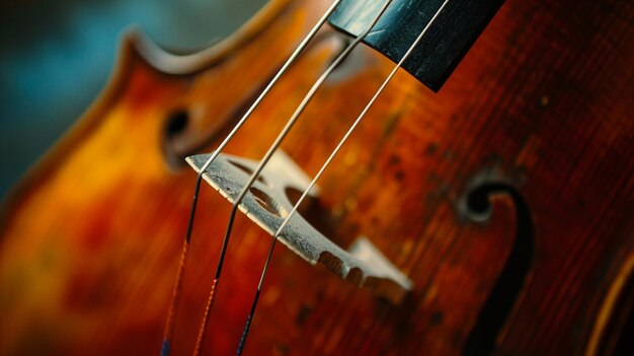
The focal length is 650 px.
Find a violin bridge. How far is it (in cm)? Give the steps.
Position in the image: (298, 228)
Edge pixels: (194, 155), (403, 297)
Apparent size = √((403 − 194)² + (297 − 155)²) = 253 px
Physical size ≈ 4.2 cm
Depth = focal length × physical size / apparent size = 650 × 4.2 / 253 = 10.8 cm
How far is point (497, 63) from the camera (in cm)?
13.6
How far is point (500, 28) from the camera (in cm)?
13.6
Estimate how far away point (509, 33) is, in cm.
13.6
